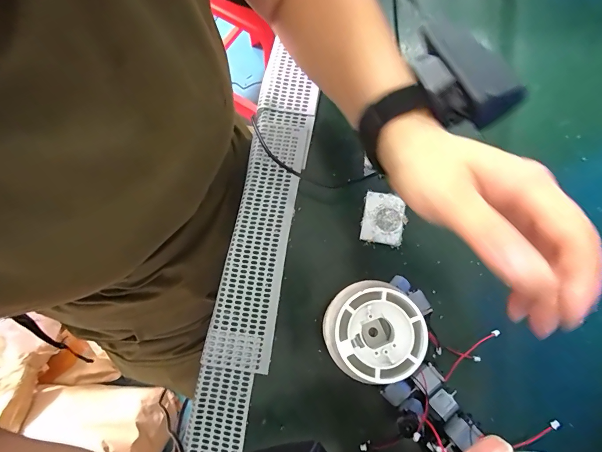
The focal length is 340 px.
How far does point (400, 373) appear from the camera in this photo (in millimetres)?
199

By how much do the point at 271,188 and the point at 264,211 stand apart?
0.91 inches

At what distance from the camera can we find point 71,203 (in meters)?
0.183

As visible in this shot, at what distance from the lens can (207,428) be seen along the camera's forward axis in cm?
26.9

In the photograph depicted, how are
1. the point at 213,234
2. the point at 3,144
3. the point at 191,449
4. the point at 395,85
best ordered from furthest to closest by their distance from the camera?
the point at 213,234, the point at 191,449, the point at 395,85, the point at 3,144

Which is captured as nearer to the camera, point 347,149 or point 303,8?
point 303,8

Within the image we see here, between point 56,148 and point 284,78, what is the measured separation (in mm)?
239

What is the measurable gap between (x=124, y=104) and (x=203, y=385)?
0.705ft

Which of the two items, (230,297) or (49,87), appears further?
(230,297)

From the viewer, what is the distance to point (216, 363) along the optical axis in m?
0.280

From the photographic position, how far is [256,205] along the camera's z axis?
31.8 cm

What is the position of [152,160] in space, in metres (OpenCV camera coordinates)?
(-0.091, -0.040, 0.210)

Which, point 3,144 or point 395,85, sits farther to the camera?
point 395,85

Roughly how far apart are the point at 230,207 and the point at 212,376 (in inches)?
6.42

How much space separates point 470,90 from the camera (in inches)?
7.31

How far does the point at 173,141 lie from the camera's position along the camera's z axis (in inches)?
8.50

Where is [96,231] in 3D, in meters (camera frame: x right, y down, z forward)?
(-0.121, 0.003, 0.202)

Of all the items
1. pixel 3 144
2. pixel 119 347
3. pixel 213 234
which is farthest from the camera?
pixel 119 347

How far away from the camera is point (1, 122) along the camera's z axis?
0.492 feet

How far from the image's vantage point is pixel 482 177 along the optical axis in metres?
0.164

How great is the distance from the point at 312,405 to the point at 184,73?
253 millimetres

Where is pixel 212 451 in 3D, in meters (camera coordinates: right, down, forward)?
(-0.068, 0.174, 0.265)

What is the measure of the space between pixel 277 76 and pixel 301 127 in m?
0.064
